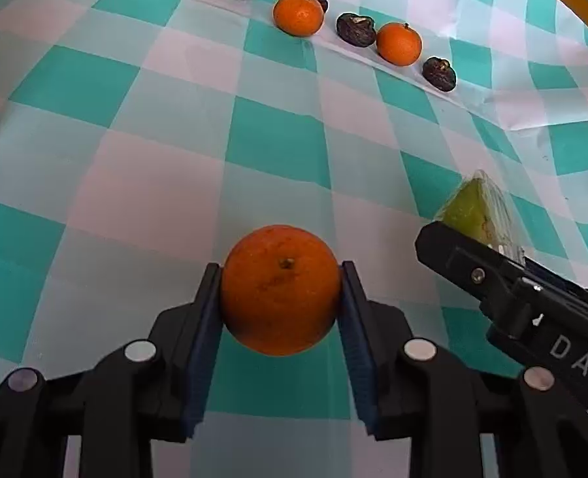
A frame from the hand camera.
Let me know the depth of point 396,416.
68mm
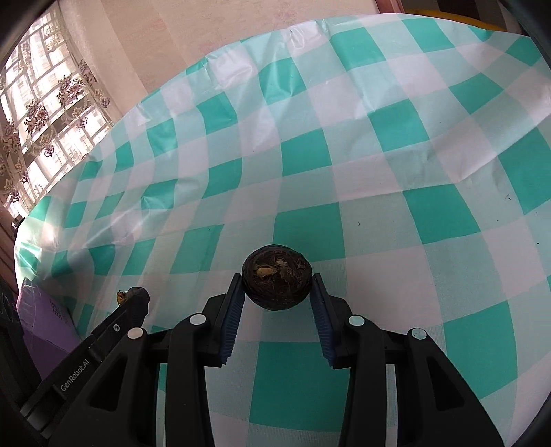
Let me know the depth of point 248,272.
116mm
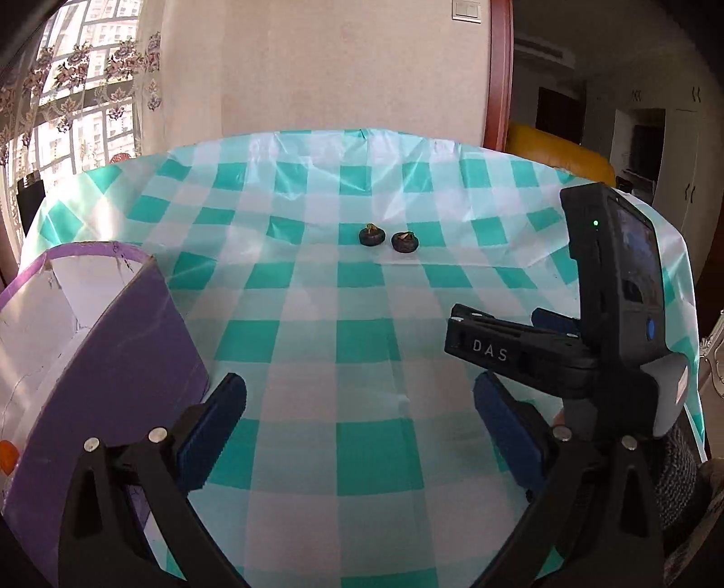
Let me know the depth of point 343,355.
241mm
